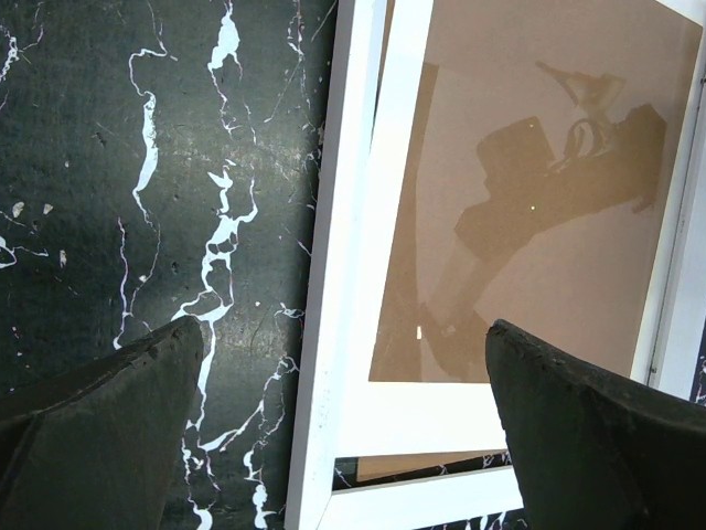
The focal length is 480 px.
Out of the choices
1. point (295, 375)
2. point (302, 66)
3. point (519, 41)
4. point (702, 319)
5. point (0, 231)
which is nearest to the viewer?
point (0, 231)

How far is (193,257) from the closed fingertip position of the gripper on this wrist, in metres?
0.132

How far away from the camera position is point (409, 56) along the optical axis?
28.5 centimetres

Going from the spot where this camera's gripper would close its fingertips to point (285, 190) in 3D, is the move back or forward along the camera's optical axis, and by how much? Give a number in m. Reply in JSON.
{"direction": "forward", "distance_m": 0.118}

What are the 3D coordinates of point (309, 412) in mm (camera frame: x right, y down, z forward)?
(-24, 81, 262)

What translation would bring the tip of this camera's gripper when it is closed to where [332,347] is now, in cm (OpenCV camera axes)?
(-0.8, 2.6, 11.3)

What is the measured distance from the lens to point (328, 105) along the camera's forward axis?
0.876ft

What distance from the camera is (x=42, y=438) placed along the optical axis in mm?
72

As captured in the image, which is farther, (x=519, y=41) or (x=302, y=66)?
(x=519, y=41)

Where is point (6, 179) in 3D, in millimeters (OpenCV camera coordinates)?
(-157, -39, 213)

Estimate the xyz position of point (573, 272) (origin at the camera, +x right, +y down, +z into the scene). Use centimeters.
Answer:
(16.8, 0.6, 36.4)

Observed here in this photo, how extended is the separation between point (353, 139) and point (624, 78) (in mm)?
242

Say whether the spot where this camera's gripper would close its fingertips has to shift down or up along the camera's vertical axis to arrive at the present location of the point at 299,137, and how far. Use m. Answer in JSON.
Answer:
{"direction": "up", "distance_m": 0.090}

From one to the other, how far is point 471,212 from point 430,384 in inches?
4.66

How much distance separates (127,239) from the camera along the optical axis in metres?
0.237

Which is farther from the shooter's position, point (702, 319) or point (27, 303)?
point (702, 319)

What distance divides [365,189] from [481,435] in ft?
0.654

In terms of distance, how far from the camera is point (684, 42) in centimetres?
38.4

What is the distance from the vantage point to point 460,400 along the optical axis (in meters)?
0.333

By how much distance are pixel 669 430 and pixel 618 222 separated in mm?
360

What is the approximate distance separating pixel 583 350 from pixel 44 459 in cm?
38.7

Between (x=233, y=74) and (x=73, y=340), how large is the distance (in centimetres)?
15.6

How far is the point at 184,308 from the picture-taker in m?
0.252

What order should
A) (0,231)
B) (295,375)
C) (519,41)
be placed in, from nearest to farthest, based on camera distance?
(0,231) < (295,375) < (519,41)

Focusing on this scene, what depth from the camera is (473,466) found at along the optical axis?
0.346 m

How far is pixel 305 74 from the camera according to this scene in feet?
0.866

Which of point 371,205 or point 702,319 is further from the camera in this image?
point 702,319
